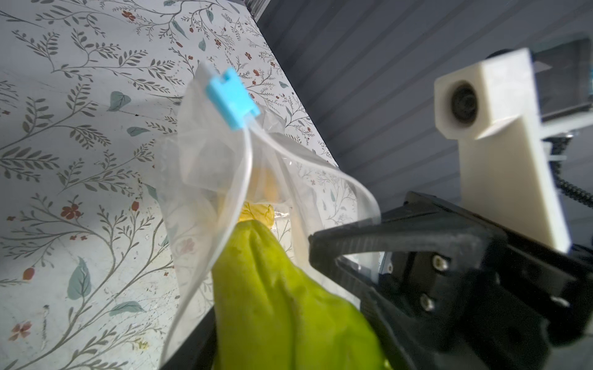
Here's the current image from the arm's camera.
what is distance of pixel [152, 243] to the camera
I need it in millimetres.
225 millimetres.

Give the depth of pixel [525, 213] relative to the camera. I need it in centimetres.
9.5 centimetres.

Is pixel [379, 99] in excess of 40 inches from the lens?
No.

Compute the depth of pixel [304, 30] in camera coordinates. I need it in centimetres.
54.2 centimetres.

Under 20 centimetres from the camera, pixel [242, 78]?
No.

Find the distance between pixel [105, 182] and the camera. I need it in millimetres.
216 millimetres.

